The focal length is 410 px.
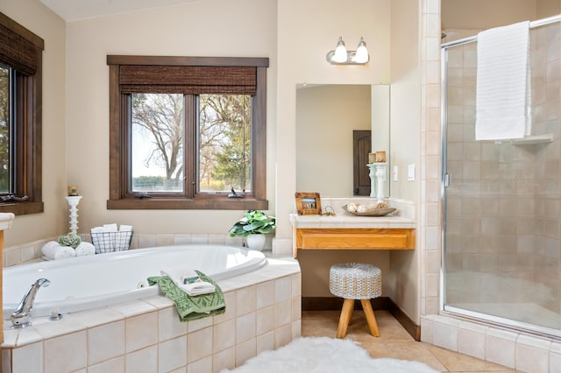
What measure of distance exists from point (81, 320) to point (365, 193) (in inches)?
86.6

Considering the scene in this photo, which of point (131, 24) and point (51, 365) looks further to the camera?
point (131, 24)

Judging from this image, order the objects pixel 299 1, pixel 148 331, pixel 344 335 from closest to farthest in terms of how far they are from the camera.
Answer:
pixel 148 331 < pixel 344 335 < pixel 299 1

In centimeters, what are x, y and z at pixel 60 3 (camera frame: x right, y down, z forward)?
(-165, -137, 306)

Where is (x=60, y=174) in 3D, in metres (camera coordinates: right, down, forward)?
(-1.77, -0.10, 3.30)

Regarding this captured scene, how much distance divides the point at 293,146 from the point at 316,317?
4.29 ft

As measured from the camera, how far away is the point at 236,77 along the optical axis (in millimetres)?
3430

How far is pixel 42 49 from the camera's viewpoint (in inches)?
120

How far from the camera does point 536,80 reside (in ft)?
7.52

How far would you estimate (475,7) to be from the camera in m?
3.08

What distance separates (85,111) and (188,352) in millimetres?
2365

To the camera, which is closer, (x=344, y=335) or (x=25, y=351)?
(x=25, y=351)

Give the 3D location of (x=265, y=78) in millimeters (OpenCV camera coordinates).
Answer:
(-129, -913, 3457)

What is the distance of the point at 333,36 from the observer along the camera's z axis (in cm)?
319

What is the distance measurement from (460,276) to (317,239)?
0.92m

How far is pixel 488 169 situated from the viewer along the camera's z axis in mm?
2529

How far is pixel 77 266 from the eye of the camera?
105 inches

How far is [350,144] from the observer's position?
3.21 meters

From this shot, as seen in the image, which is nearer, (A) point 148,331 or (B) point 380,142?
(A) point 148,331

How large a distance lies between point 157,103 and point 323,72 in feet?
4.72

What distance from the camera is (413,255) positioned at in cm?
271

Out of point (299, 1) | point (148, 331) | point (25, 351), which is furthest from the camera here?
point (299, 1)

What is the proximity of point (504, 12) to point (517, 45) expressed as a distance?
3.45 feet
